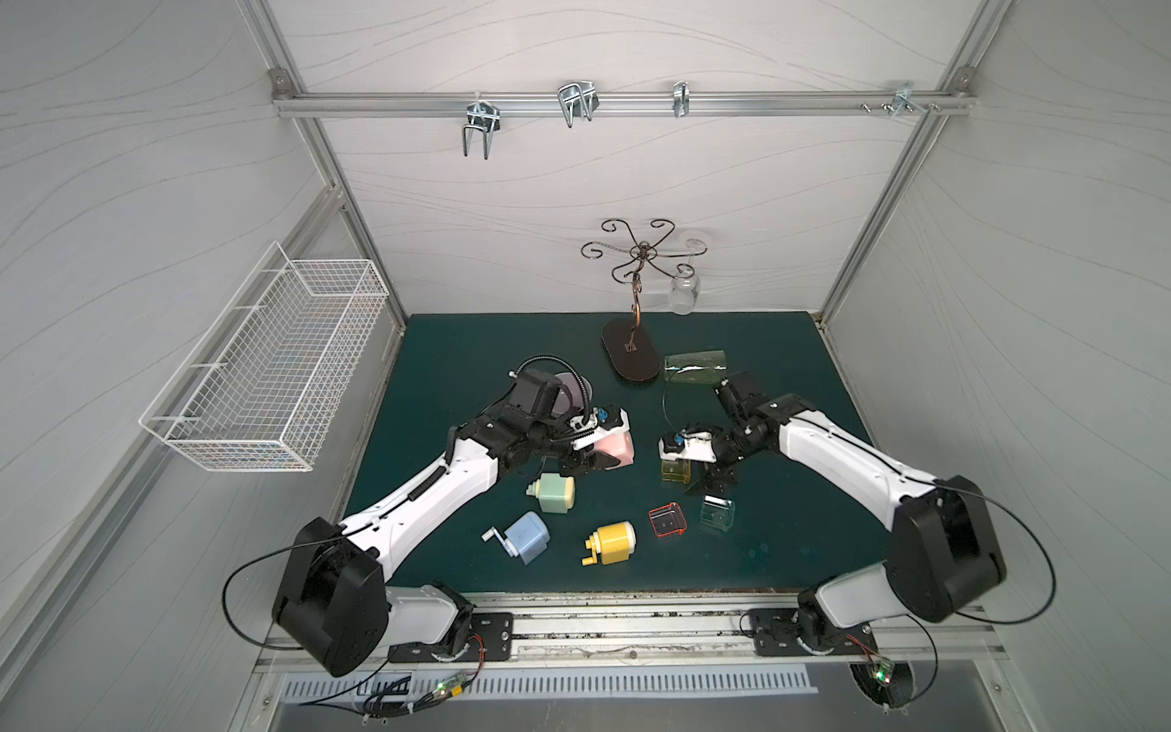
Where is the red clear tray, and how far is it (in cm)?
(668, 520), 87.9 cm
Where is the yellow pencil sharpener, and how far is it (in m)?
(610, 543), 0.774 m
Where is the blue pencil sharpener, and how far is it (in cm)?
(529, 537), 78.4 cm
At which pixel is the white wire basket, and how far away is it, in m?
(268, 382), 0.699 m
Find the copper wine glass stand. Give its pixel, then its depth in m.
(630, 344), 1.142 m
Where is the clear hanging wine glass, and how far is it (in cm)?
(685, 288), 100.6 cm
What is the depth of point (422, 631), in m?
0.586
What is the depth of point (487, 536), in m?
0.779
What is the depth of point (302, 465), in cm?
59.7
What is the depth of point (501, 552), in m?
0.790
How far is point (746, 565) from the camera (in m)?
0.842
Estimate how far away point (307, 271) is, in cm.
79.2
